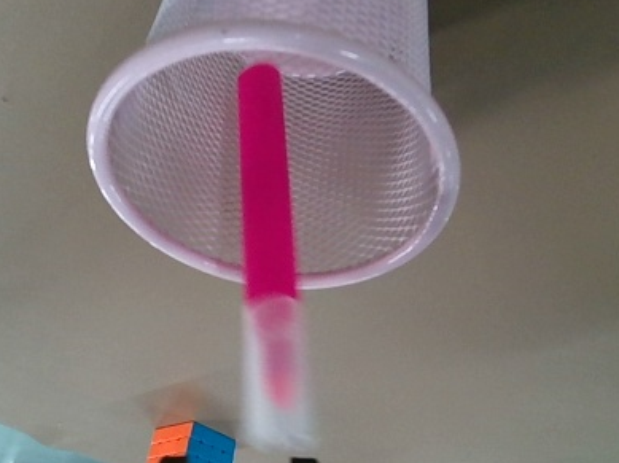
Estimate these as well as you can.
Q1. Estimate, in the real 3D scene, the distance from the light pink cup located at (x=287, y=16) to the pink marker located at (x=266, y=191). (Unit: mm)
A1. 39 mm

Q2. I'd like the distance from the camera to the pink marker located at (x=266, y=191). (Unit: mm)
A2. 145 mm

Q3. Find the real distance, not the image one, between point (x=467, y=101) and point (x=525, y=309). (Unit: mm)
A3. 172 mm

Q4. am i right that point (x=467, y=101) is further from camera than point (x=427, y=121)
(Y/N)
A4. Y

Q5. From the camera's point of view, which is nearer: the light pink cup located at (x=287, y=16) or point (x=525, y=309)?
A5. the light pink cup located at (x=287, y=16)

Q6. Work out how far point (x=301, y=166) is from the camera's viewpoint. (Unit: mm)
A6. 204 mm

